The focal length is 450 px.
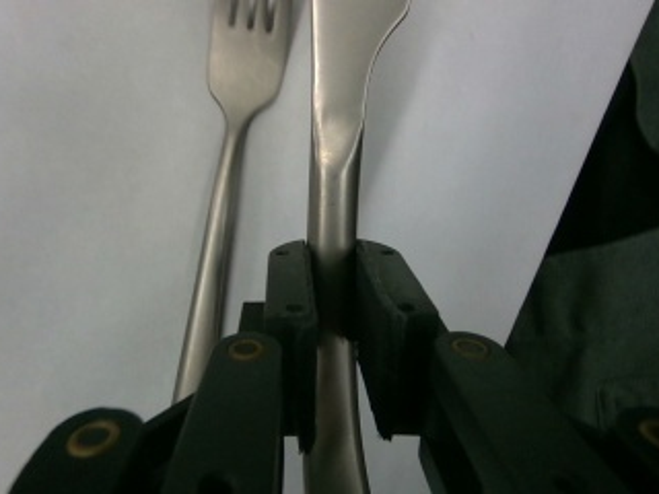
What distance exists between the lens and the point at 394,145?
0.469ft

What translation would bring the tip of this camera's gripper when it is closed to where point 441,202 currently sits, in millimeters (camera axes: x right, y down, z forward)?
(35, -22, 30)

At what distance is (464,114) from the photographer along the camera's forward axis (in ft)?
0.478

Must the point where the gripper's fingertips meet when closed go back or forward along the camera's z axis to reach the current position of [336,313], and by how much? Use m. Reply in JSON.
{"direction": "back", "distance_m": 0.025}

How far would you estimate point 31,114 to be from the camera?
0.130 meters

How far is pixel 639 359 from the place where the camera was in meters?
0.190

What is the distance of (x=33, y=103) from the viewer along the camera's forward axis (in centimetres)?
13.0

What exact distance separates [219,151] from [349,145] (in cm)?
6.4

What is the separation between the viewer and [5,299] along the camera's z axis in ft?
0.420

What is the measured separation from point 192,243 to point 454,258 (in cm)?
8.2

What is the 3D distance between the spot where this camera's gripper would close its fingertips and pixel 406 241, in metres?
0.038

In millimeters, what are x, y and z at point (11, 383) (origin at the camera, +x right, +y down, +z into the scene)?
(-96, 42, 127)

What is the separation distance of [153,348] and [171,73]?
8.6 cm

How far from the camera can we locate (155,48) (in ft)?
0.443

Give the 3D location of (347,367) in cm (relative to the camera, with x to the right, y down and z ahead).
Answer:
(0.3, 2.5, 9.2)

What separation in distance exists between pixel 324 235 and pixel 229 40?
0.085m

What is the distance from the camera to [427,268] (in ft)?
0.470

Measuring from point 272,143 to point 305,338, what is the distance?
0.277 feet

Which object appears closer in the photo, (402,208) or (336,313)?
(336,313)

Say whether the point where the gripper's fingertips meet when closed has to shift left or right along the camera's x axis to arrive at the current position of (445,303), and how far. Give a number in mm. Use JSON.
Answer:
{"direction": "right", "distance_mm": 36}

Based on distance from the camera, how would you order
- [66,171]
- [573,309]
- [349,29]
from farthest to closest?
[573,309]
[66,171]
[349,29]

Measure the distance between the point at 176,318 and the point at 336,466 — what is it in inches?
2.65

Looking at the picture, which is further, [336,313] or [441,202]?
[441,202]

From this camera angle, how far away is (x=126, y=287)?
0.132 metres

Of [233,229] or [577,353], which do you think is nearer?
[233,229]

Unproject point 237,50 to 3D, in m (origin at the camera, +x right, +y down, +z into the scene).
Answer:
(-0.029, -0.061, 0.137)

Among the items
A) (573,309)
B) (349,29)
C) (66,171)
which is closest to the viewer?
(349,29)
